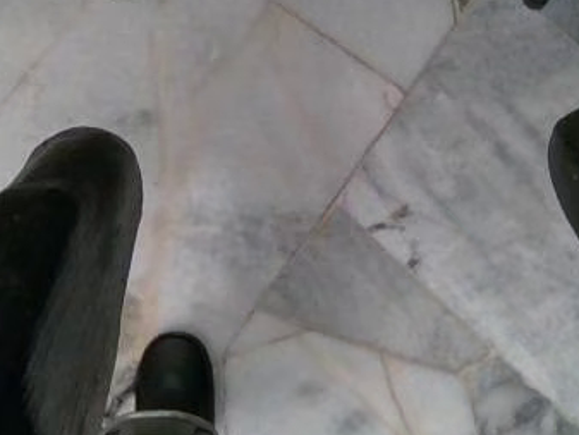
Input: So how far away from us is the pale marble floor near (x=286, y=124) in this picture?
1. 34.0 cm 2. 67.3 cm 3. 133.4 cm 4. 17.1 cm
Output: 2.
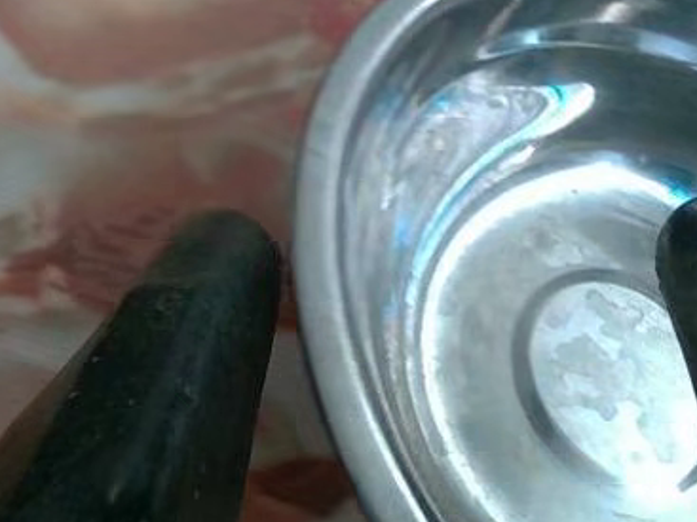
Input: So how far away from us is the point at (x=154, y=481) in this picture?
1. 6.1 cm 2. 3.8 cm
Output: 1.
